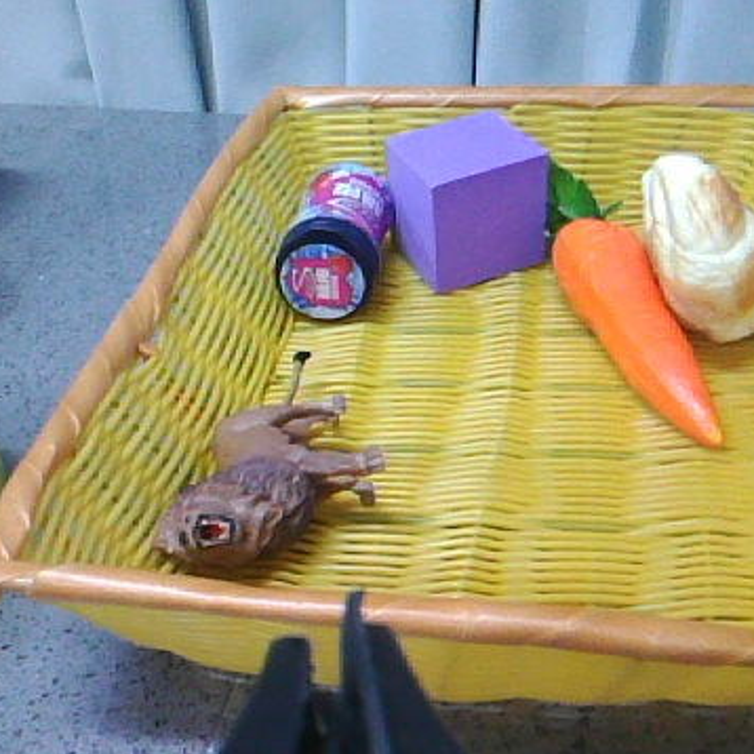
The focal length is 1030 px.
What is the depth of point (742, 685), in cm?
28.2
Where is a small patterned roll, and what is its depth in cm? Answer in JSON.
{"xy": [338, 243], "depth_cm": 46.7}
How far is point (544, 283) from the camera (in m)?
0.507
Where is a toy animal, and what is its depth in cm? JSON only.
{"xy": [262, 495], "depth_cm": 33.9}
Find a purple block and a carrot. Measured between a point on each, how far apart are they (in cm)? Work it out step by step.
Purple block: at (470, 169), depth ~ 47.7 cm
Carrot: at (639, 327), depth ~ 42.8 cm
Difference across the image ~ 9.9 cm
Depth difference = 47.7 - 42.8 = 4.9 cm
Straight-line distance = sqrt(difference across the image**2 + depth difference**2) = sqrt(9.9**2 + 4.9**2) = 11.0 cm
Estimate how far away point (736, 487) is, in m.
0.383
